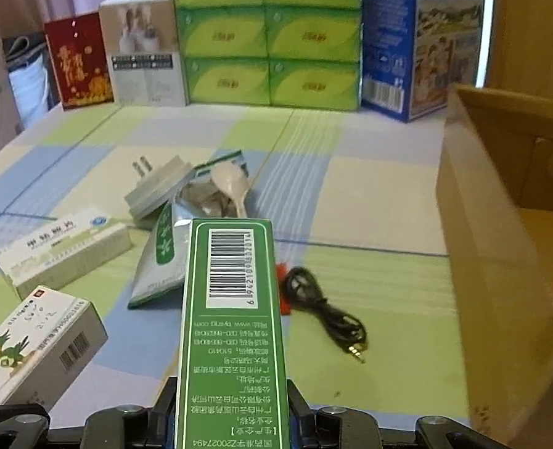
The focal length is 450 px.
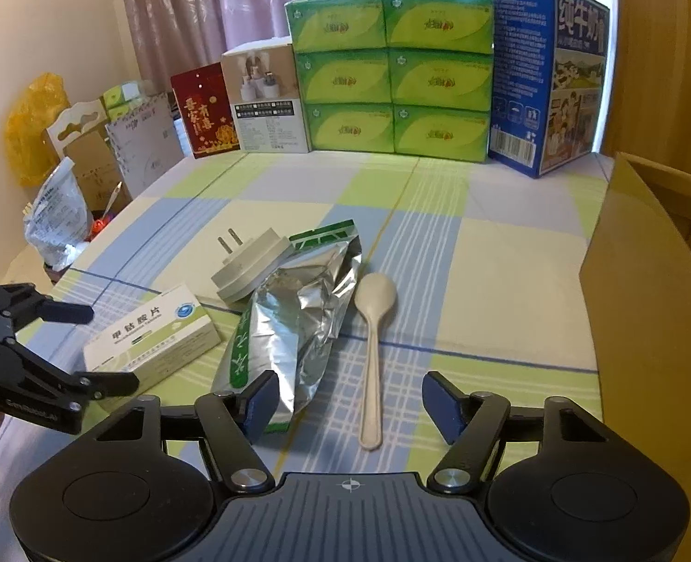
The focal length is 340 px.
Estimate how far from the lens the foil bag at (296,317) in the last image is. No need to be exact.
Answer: 0.23m
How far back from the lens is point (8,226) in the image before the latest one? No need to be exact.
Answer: 0.47m
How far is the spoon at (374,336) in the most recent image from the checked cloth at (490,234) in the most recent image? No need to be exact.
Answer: 0.18m
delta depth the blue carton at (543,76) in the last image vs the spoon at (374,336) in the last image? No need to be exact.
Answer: 0.07m
